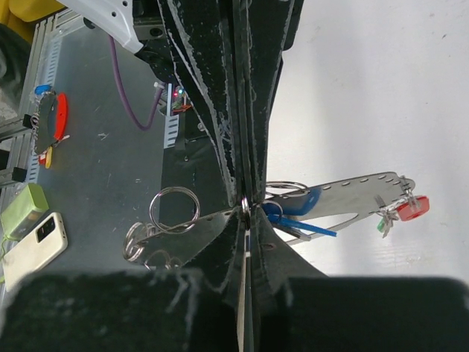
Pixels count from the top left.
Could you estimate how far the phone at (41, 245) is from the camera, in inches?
23.3in
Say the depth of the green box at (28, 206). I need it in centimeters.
60.7cm
